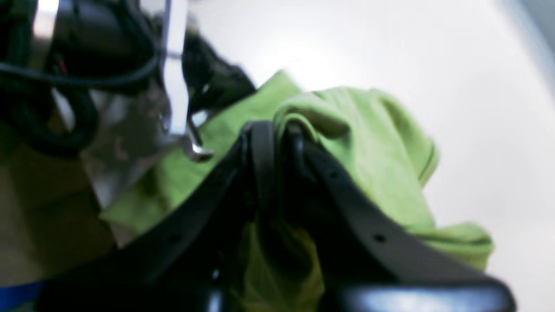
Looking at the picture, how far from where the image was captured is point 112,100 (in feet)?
0.692

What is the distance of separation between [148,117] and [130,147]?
1.23 inches

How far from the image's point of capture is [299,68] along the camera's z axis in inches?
10.68

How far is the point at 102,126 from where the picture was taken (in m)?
0.204

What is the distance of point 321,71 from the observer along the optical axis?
0.910 ft

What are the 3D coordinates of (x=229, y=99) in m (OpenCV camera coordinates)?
(-0.043, -0.051, 0.211)

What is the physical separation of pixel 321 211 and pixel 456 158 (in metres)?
0.304

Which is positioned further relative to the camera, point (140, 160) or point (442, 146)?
point (442, 146)

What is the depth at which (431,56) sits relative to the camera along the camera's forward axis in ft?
1.094

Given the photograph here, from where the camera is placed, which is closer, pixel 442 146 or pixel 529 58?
pixel 442 146

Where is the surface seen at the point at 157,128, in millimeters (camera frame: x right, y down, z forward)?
(-109, -25, 215)

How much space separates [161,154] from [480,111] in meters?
0.411

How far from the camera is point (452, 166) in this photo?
11.52 inches

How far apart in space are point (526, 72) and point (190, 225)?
0.565m

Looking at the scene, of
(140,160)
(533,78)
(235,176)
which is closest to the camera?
(235,176)

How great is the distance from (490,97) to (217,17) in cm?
39.3

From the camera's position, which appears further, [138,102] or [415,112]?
[415,112]

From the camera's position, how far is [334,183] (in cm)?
7.8

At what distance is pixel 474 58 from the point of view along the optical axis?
35.8cm

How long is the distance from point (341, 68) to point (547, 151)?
35.0 cm

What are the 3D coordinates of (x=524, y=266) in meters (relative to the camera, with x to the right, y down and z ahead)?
(0.300, 0.134, 0.283)

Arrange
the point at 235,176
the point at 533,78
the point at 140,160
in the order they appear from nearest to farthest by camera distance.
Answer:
the point at 235,176 < the point at 140,160 < the point at 533,78

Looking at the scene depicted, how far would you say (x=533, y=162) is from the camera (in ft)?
1.096
